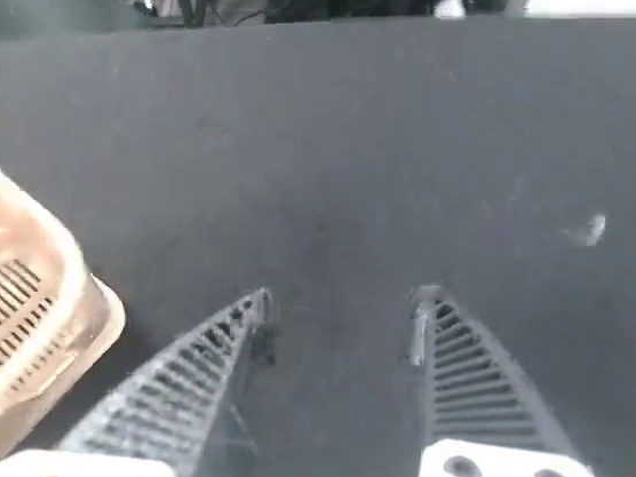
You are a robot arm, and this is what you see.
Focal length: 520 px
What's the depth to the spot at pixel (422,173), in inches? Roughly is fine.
12 inches
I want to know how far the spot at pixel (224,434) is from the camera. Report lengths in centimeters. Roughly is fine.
10 centimeters
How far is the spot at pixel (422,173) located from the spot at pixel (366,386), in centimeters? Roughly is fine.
12 centimeters
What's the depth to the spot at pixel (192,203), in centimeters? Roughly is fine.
30 centimeters
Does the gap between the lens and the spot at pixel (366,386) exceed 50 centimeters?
no
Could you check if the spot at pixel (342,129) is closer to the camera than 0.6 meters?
yes
